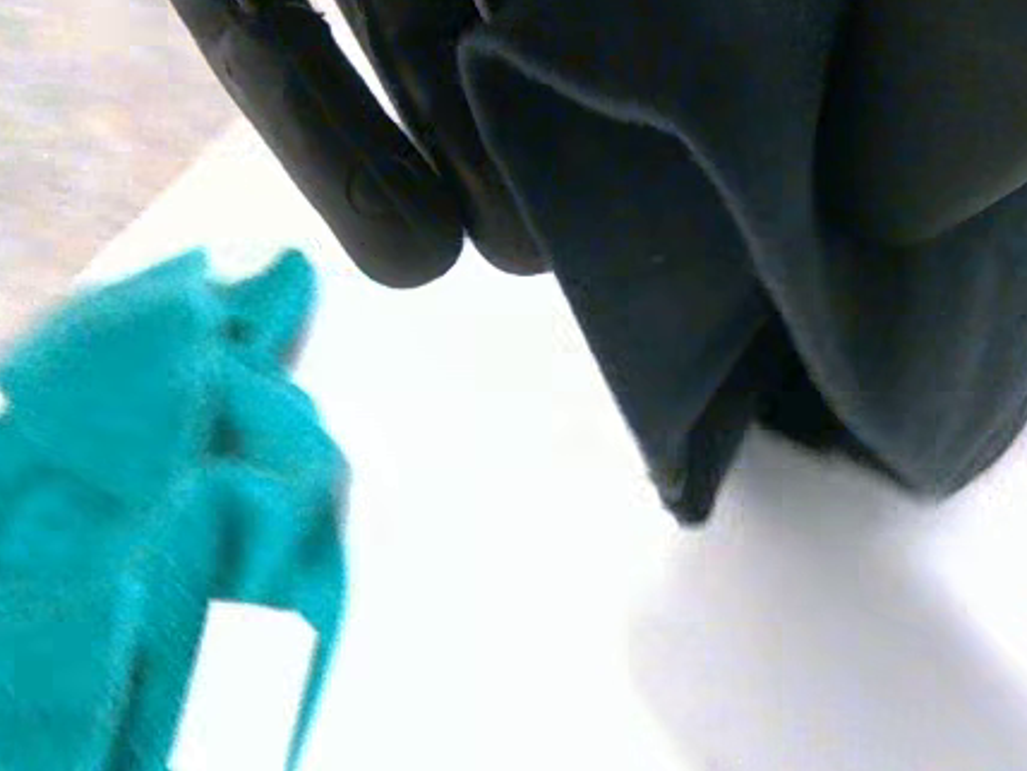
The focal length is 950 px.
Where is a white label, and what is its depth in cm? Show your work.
Location: (248, 695)
Edges: (189, 688), (299, 716)
Apparent size = sqrt((299 - 189)**2 + (716 - 688)**2) = 114 px
Real size ~ 3.1 cm
Distance = focal length * real size / apparent size = 950 * 3.1 / 114 = 25.8 cm
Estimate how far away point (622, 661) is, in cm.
23.0
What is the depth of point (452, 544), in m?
0.29
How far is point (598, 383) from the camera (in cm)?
29.7
